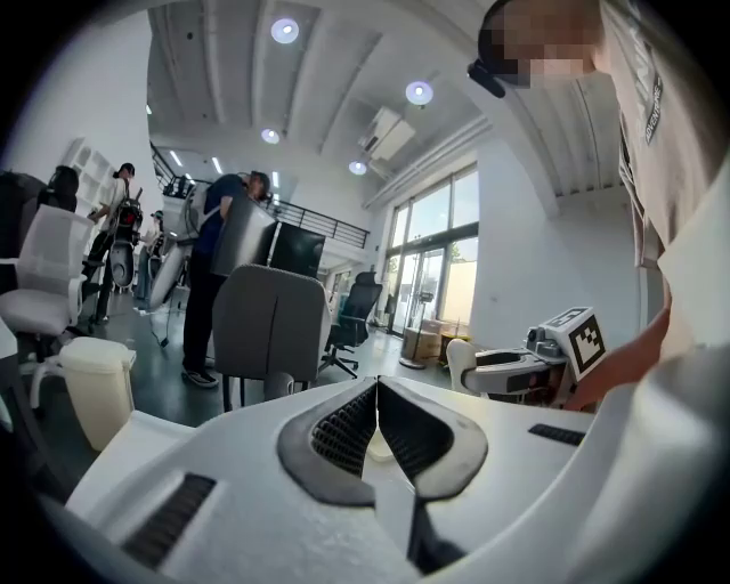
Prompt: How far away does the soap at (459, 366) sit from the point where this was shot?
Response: about 19 cm

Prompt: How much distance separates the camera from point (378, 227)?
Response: about 587 cm

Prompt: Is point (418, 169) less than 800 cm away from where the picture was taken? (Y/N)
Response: Y

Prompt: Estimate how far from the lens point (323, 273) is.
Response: about 706 cm

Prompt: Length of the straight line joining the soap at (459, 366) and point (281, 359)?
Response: about 58 cm

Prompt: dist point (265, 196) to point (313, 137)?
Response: about 570 cm

